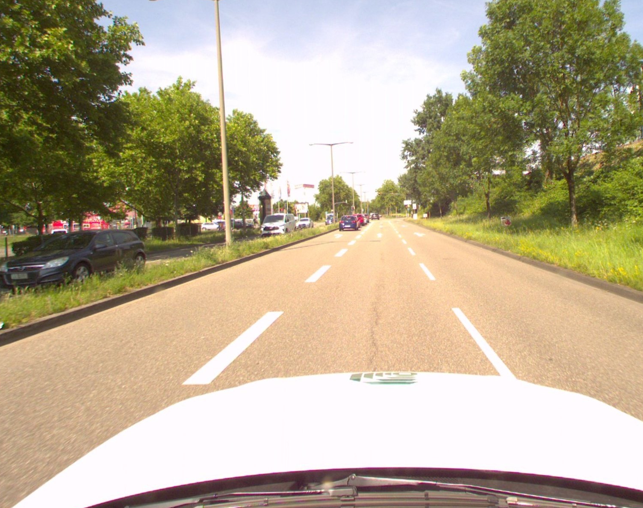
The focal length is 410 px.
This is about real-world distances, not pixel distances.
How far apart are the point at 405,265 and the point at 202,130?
1976 centimetres

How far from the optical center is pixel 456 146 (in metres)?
28.9

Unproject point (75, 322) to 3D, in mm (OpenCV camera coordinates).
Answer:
(-3646, 984, 7003)

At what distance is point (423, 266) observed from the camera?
39.0 ft

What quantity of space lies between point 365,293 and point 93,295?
4881 mm

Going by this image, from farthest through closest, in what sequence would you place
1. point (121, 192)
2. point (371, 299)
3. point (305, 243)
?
point (121, 192), point (305, 243), point (371, 299)

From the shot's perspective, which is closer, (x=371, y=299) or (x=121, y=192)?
(x=371, y=299)

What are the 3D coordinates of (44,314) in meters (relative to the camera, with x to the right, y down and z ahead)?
(-4.02, 0.84, 6.88)

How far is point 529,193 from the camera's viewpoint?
35.8 m

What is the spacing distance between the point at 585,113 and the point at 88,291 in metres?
17.6

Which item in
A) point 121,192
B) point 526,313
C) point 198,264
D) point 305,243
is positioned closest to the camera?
point 526,313

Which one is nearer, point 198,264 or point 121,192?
point 198,264

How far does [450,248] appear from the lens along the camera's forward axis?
1749 cm

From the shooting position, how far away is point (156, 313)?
7308mm

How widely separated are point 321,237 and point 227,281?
1819 centimetres

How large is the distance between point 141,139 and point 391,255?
1894cm

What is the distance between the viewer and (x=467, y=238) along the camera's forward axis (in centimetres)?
2060

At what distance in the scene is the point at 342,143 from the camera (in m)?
48.7

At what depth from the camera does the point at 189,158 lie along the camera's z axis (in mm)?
28533

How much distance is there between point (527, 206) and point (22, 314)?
107 ft

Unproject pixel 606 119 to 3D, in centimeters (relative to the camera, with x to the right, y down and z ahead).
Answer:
(1009, -466, 1307)

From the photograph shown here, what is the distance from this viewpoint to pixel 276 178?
44043mm

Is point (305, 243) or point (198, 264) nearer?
point (198, 264)
